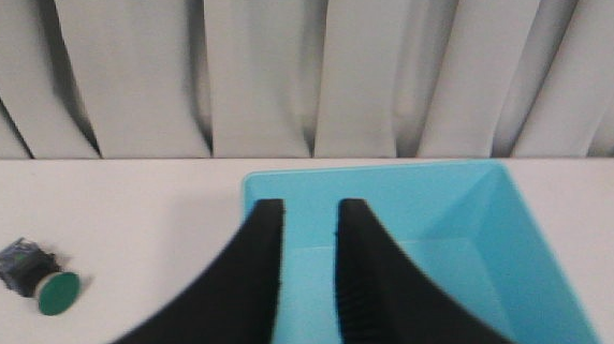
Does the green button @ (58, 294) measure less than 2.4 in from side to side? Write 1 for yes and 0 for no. 1
